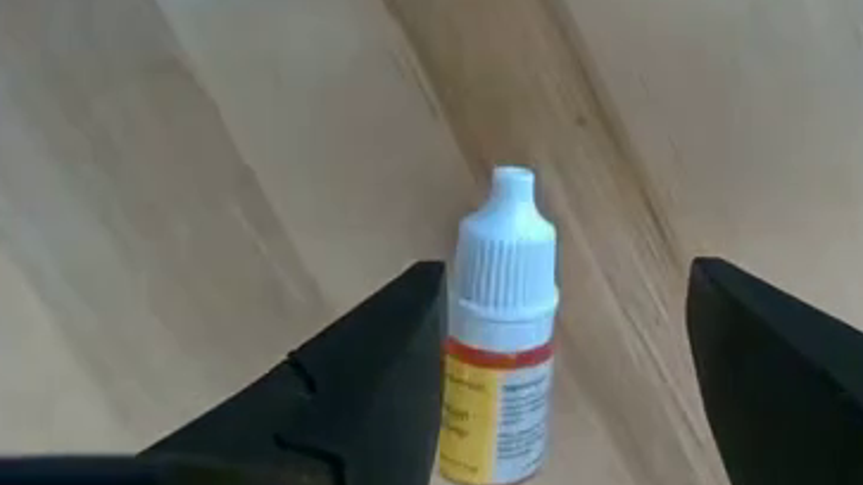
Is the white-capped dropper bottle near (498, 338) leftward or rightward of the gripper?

left

